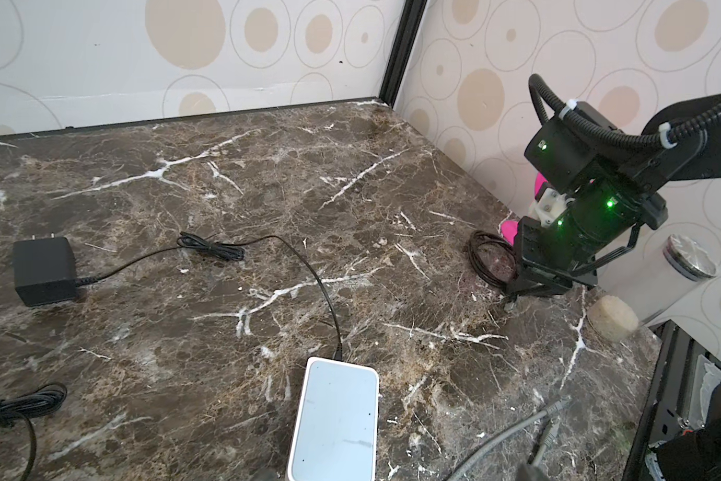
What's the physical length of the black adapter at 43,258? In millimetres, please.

~54 millimetres

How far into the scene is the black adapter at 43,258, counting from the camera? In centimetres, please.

~29.6 centimetres

